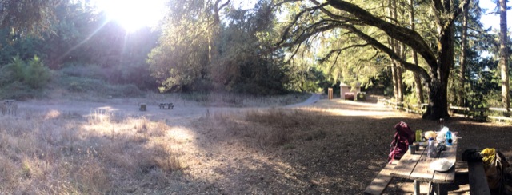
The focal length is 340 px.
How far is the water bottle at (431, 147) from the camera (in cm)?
442.6
